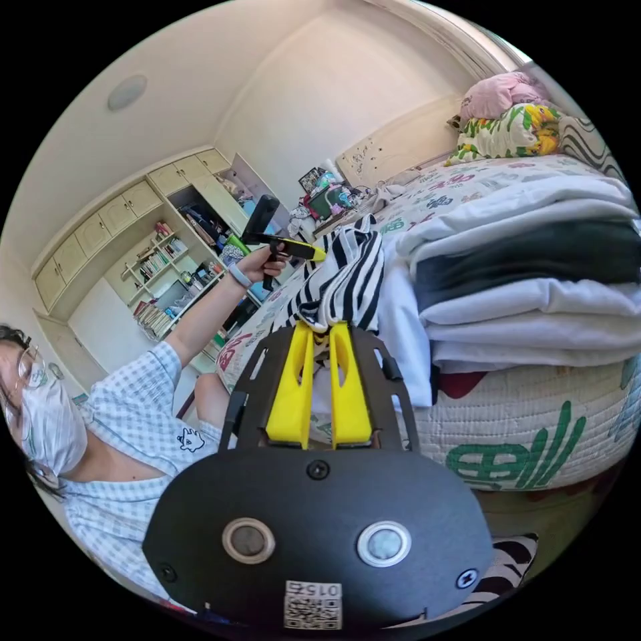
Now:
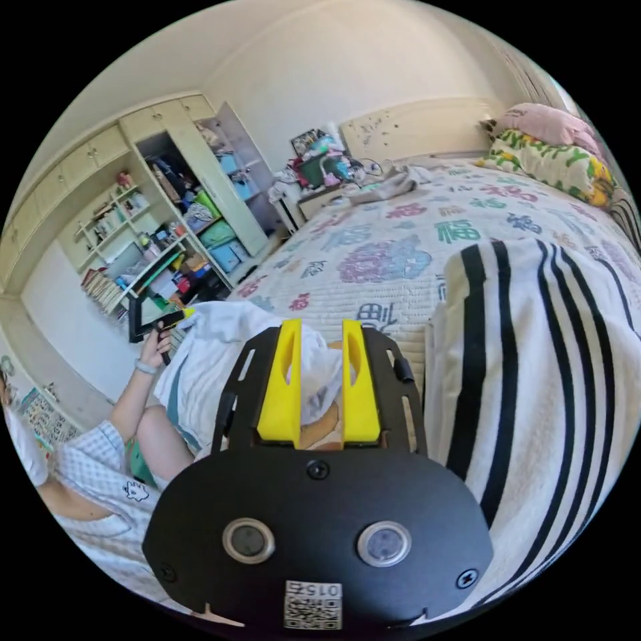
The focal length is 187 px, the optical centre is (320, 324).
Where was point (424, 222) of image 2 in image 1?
[382, 224]
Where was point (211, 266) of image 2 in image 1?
[248, 296]
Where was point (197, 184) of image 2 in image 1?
[227, 228]
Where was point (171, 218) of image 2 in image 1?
[209, 258]
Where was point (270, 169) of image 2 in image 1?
[287, 208]
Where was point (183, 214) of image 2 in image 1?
[219, 254]
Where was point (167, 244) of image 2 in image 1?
[208, 280]
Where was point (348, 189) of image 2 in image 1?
[349, 215]
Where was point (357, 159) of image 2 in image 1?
[355, 187]
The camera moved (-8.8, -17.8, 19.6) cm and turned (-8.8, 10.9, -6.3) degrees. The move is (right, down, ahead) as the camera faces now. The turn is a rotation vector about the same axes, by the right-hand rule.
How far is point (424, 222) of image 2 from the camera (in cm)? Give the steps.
Same point in image 1: (382, 224)
Lens distortion: too large to triangulate
Depth by eye ≈ 35.3 cm
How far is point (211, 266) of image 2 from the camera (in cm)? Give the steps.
Same point in image 1: (248, 296)
Lens distortion: too large to triangulate
Depth by eye ≈ 169.9 cm
